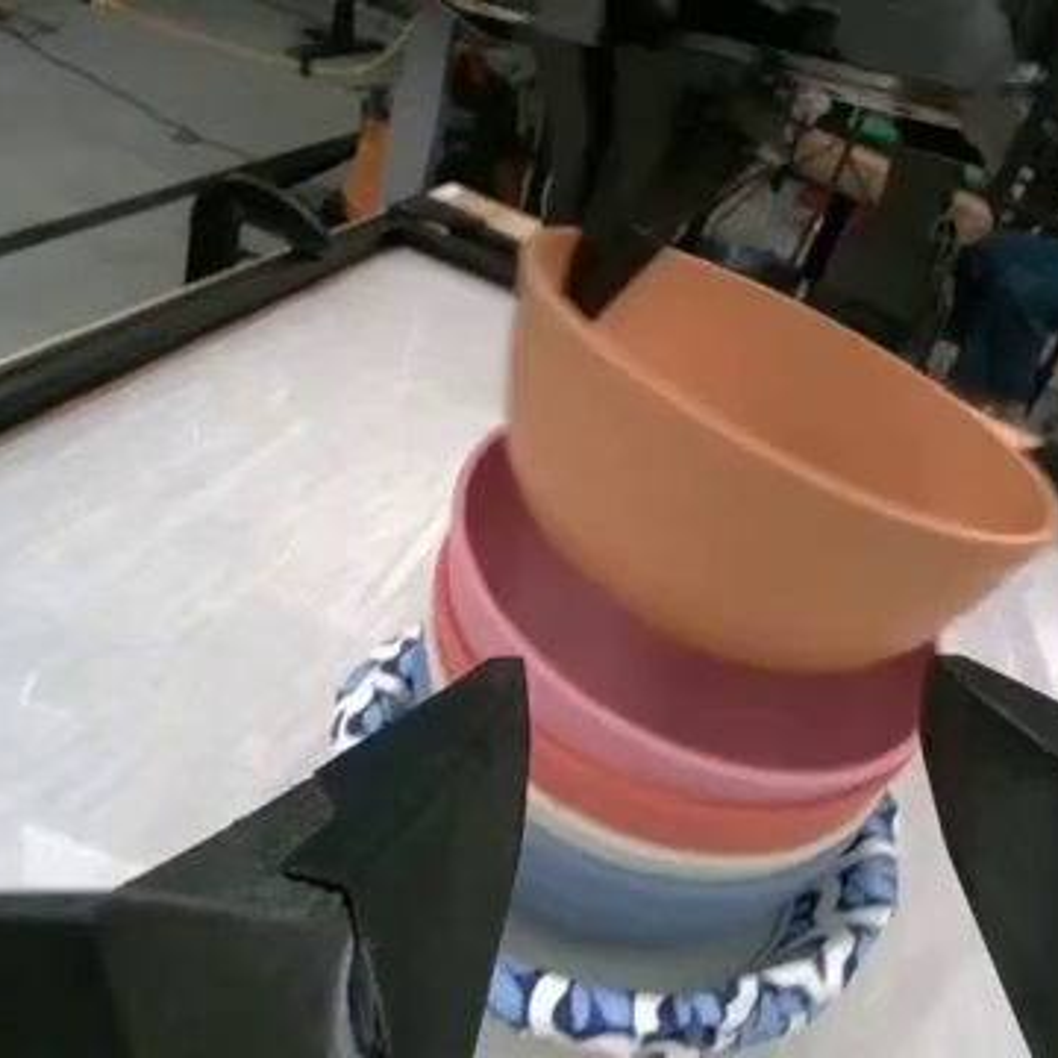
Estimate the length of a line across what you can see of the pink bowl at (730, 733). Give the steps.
True span ≈ 12.5 cm
Opposite edges: (448, 546), (897, 772)
Span in the image = √((897 − 448)² + (772 − 546)²) = 503 px
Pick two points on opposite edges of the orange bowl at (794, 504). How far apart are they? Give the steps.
True span ≈ 11.4 cm
Opposite edges: (512, 358), (985, 595)
Span in the image = √((985 − 512)² + (595 − 358)²) = 529 px
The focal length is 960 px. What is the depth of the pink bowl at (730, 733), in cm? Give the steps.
Depth = focal length × true span ÷ span in the image = 960 × 12.5 ÷ 503 = 23.9 cm
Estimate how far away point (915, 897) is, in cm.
38.9
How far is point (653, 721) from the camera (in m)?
0.22
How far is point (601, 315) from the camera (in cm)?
25.5
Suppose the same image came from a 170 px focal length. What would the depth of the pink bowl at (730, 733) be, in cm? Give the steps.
Depth = focal length × true span ÷ span in the image = 170 × 12.5 ÷ 503 = 4.2 cm
